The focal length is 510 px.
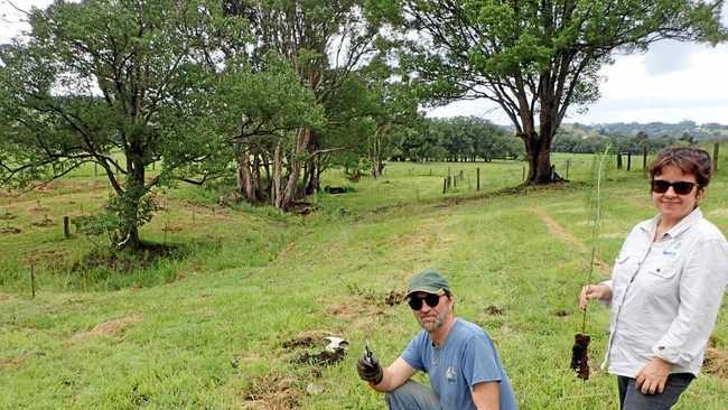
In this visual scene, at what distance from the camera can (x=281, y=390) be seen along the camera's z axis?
488cm

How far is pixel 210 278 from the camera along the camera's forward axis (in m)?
12.3

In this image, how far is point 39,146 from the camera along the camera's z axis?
45.2ft

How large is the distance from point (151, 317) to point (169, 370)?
2.64 m

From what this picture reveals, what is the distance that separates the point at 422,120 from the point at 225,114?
37.7ft

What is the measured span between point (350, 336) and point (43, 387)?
10.9 feet

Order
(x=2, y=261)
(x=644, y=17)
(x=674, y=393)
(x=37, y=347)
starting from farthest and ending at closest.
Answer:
(x=644, y=17) → (x=2, y=261) → (x=37, y=347) → (x=674, y=393)

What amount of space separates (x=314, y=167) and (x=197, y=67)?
18.5m

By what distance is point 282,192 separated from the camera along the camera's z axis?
27.6 metres

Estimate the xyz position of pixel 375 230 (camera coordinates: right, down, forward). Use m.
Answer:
(0.38, 0.81, 16.39)

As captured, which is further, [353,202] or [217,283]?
[353,202]

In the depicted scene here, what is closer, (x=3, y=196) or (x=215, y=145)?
(x=215, y=145)

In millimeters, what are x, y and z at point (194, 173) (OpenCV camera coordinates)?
(-5151, -969, 15422)

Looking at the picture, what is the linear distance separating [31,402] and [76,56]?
10999 mm

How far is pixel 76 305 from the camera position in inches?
376

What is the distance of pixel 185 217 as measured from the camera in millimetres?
20828

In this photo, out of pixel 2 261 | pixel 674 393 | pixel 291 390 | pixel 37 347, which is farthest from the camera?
pixel 2 261

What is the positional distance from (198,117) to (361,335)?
1097 cm

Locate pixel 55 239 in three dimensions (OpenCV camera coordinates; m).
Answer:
(-9.84, 1.09, 16.20)

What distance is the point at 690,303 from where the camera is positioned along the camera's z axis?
2348mm

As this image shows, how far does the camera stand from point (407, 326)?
6359mm

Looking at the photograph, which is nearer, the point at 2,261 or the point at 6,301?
the point at 6,301

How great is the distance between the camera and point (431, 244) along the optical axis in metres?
12.7
